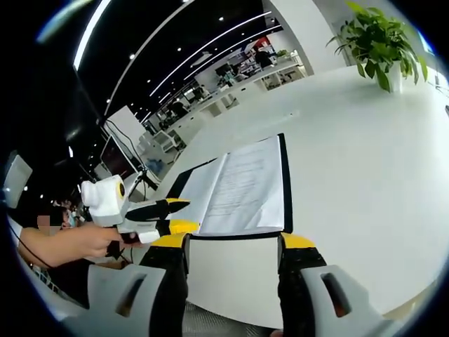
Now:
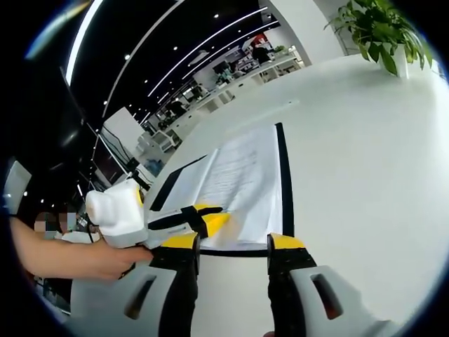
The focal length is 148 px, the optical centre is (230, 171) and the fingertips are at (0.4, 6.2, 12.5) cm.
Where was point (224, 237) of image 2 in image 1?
[234, 228]
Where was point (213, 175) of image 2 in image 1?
[225, 176]
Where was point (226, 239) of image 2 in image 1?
[235, 229]
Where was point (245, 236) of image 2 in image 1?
[254, 225]
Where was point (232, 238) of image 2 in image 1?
[240, 228]
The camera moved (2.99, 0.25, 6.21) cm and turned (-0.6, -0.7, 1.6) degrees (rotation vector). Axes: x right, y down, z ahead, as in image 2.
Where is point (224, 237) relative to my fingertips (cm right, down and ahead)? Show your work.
Match in image 1: (234, 228)
Lens distortion: too large to triangulate
Depth by eye ≈ 20.0 cm
Right of the camera ≈ -0.9 cm
Down from the camera ≈ 9.6 cm
Offset = (right, down, depth) − fingertips = (-0.9, 9.6, 20.0) − (0.4, 6.2, 12.5) = (-1.3, 3.4, 7.5) cm
Between the fingers? no
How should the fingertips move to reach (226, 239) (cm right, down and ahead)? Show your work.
Match in image 1: (235, 229)
Lens distortion: too large to triangulate
Depth by eye ≈ 19.6 cm
Right of the camera ≈ -0.6 cm
Down from the camera ≈ 9.6 cm
Offset = (right, down, depth) − fingertips = (-0.6, 9.6, 19.6) − (0.4, 6.2, 12.5) = (-1.0, 3.4, 7.1) cm
Between the fingers? no
